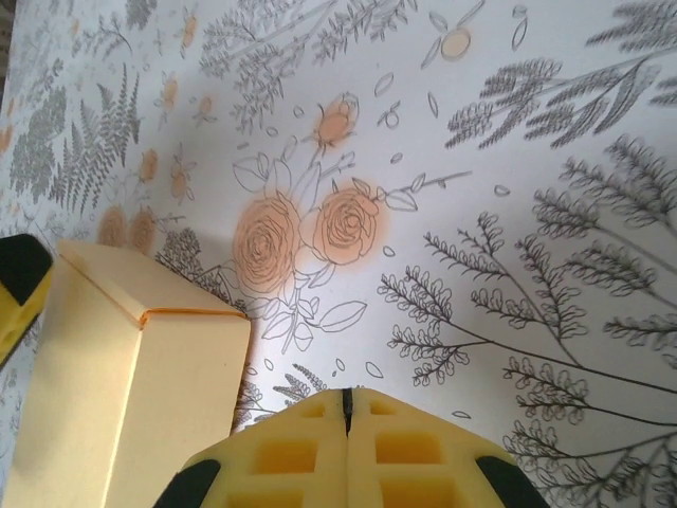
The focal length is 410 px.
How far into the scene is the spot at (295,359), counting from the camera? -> Around 14.9 cm.
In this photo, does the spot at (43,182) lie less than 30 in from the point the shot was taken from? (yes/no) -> Yes.
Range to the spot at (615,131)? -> Around 9.5 cm.
